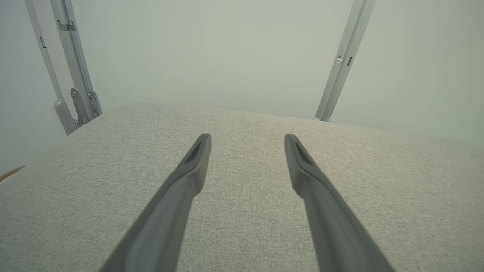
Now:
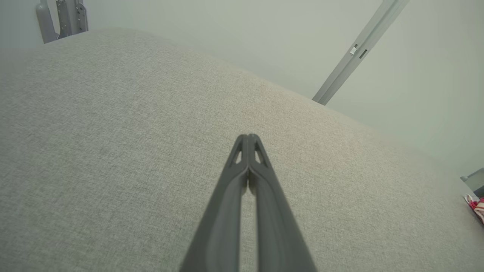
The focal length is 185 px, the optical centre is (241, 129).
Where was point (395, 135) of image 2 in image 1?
[413, 126]
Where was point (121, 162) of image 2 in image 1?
hidden
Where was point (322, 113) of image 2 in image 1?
[323, 131]
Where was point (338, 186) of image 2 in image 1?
[353, 205]
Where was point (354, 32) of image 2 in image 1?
[333, 46]
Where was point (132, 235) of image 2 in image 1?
out of view
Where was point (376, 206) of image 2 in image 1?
[400, 216]
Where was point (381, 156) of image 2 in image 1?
[396, 159]
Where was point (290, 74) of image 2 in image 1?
[286, 99]
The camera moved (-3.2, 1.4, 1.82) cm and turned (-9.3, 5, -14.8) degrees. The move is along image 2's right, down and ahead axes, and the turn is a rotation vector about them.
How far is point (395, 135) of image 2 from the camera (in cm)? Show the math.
In image 1: (413, 126)
Lens distortion: too large to triangulate
Depth by eye ≈ 85.9 cm
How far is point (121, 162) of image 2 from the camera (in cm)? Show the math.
In image 1: hidden, so can't triangulate
Depth by eye ≈ 17.2 cm
